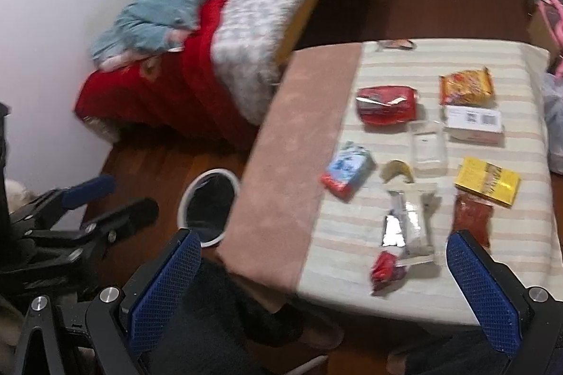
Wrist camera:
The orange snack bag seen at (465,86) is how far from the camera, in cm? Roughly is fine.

50 centimeters

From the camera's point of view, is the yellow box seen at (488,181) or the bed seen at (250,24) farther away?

The bed

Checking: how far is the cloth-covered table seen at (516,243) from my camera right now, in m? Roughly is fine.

0.35 meters

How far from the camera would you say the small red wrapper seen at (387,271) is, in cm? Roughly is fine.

37 centimeters

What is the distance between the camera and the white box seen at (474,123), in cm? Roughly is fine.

44 centimeters

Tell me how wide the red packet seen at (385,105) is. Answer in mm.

75 millimeters

